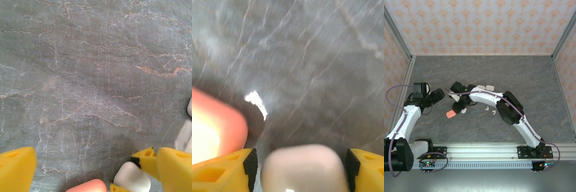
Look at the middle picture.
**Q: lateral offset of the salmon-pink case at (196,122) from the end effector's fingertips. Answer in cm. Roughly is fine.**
left 5 centimetres

